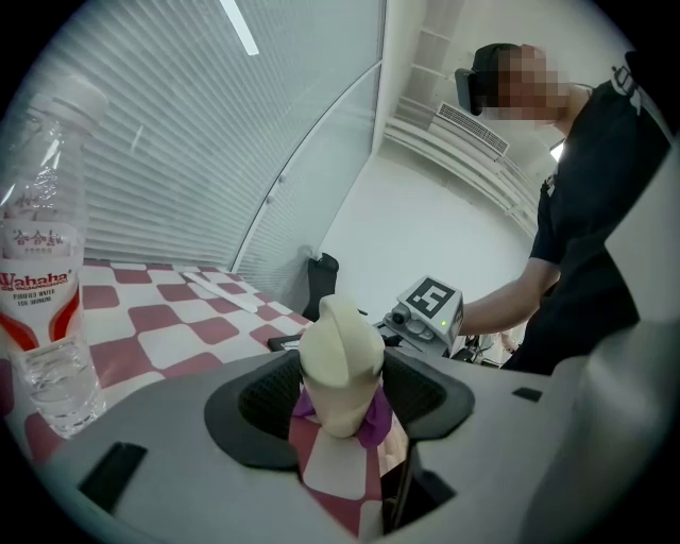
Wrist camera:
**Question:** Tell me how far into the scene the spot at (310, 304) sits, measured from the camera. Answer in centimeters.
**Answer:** Maybe 148.2 cm.

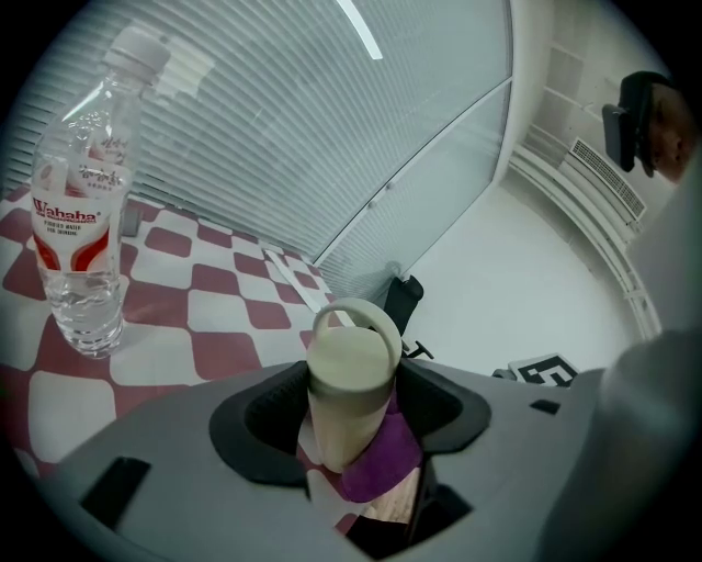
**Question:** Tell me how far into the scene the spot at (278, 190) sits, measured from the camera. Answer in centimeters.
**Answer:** Maybe 40.9 cm.

